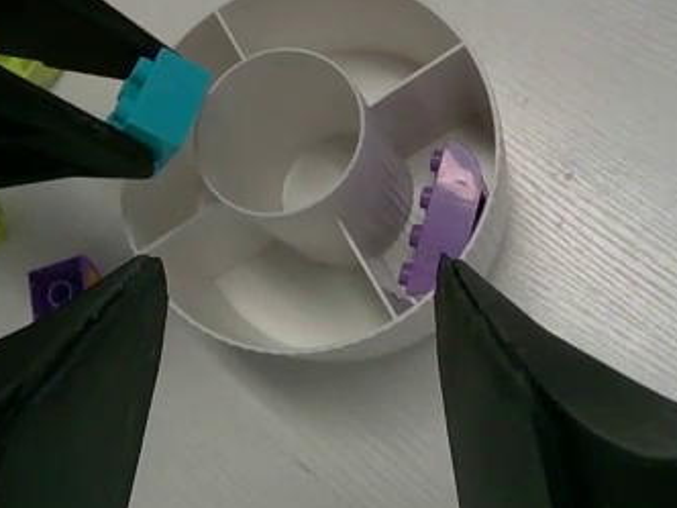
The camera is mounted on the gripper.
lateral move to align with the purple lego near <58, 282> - 131 millimeters left.
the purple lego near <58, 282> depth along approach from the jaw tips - 131 millimeters.
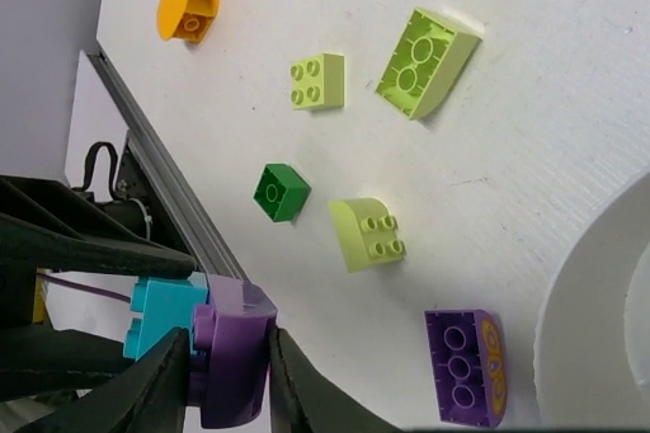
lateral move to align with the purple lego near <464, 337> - 118 millimeters right.
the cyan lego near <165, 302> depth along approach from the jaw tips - 12 millimeters.
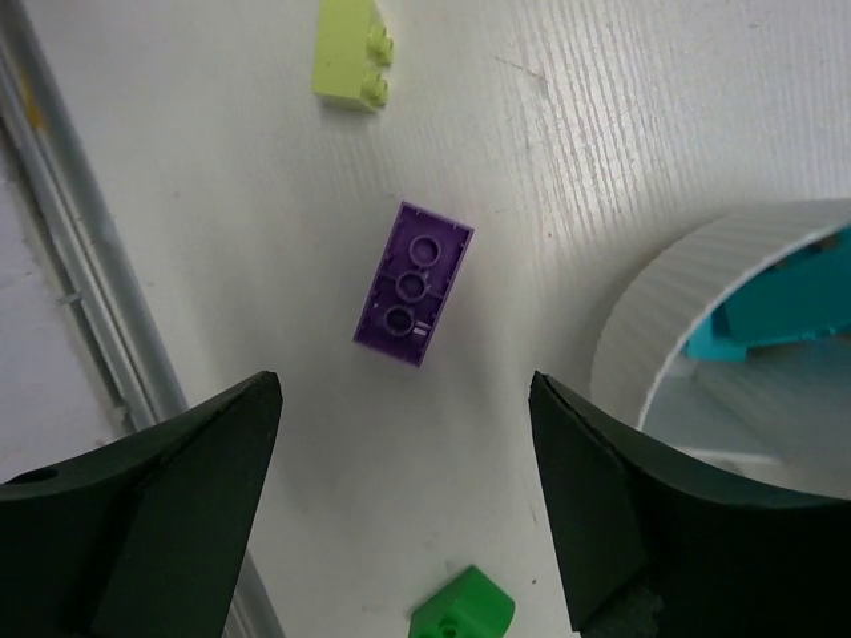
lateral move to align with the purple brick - 6 millimeters right.
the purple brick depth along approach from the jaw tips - 80 millimeters.
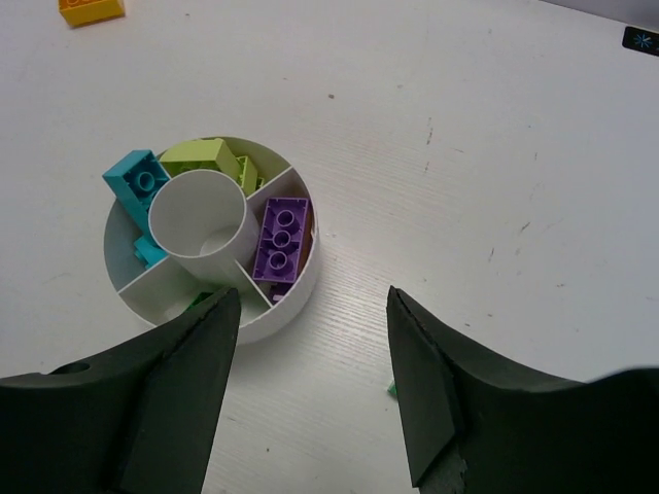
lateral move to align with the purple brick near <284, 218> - 28 millimeters left.
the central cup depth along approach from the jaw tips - 135 millimeters.
